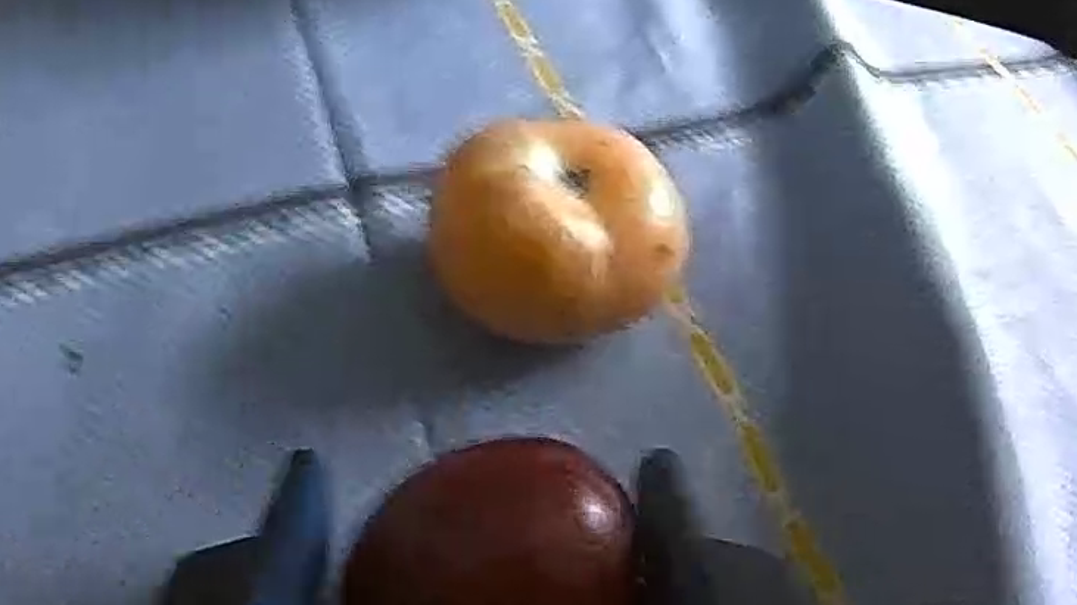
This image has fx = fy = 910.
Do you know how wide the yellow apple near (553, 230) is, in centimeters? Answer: Somewhere near 4.5 cm.
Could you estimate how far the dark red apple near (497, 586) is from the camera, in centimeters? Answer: Approximately 9.9 cm.
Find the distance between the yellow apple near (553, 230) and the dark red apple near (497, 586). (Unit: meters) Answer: About 0.063 m, straight-line.
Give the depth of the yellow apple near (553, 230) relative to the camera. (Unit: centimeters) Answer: Roughly 14.5 cm from the viewpoint.
